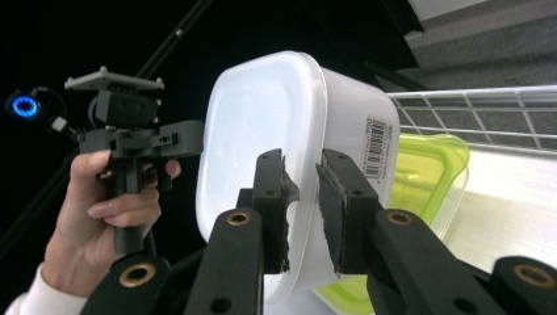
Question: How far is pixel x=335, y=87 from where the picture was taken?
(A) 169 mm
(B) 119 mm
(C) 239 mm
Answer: (B)

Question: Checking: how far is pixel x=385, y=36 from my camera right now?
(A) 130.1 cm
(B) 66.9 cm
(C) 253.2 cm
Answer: (A)

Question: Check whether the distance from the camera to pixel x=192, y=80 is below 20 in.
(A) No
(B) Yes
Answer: (A)

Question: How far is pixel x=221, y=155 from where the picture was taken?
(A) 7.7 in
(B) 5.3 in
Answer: (A)

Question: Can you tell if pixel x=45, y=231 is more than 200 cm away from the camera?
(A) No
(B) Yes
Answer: (A)

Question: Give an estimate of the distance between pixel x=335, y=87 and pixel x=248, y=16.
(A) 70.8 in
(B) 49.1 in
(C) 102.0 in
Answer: (B)

